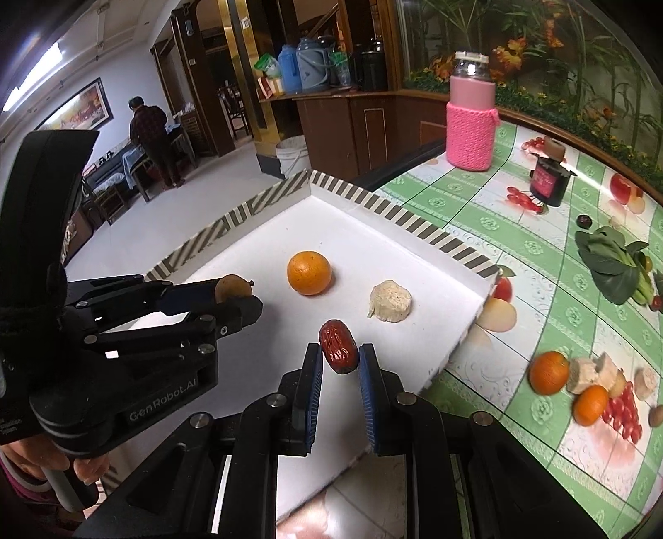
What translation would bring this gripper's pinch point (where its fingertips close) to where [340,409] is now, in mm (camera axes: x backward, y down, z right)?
(-17, 41, 0)

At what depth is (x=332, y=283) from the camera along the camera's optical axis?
20.7 centimetres

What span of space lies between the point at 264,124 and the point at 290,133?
239 millimetres

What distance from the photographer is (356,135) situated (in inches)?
47.69

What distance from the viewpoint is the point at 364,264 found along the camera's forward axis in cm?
21.7

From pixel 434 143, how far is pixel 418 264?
0.319m

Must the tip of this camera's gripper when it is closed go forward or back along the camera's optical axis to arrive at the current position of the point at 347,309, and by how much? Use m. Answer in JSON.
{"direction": "forward", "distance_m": 0.062}

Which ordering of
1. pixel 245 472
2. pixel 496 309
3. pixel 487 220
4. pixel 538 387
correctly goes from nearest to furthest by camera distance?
pixel 245 472 → pixel 538 387 → pixel 496 309 → pixel 487 220

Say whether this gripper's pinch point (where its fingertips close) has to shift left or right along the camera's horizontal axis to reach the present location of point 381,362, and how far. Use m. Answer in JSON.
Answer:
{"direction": "right", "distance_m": 0.028}

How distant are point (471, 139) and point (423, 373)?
32.2cm

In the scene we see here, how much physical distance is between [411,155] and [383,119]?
3.386 ft

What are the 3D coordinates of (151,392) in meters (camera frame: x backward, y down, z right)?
(-0.063, 0.035, -0.062)

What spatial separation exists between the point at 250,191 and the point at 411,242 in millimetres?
2124

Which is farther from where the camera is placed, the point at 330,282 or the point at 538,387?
the point at 330,282

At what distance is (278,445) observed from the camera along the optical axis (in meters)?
0.064

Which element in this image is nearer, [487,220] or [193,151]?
[487,220]

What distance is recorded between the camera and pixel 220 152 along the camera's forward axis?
9.729 feet

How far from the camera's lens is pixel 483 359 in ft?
0.511

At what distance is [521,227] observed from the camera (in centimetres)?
23.4

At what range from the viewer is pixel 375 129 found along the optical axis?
1.178 metres

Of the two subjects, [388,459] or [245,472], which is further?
[388,459]

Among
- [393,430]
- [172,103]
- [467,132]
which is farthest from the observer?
[172,103]

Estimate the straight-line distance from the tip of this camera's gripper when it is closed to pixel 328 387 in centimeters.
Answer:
4.1

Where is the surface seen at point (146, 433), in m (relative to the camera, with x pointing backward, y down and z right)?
(-0.135, 0.119, -0.154)

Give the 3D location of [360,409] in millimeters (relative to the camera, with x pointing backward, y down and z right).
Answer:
(-145, 77, 14)

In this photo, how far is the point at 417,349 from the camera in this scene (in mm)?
165

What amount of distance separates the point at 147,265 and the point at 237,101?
327.2 cm
